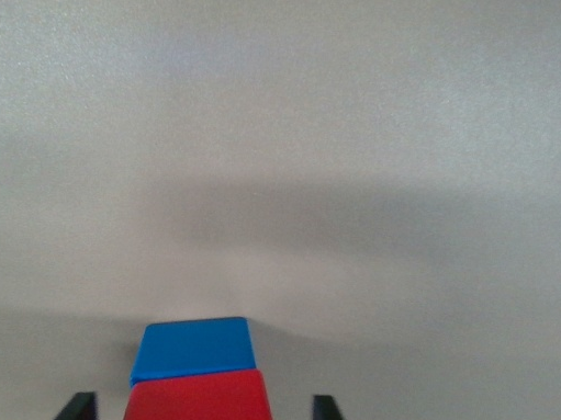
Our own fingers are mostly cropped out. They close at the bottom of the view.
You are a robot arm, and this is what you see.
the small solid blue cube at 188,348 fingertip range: 2.8 centimetres
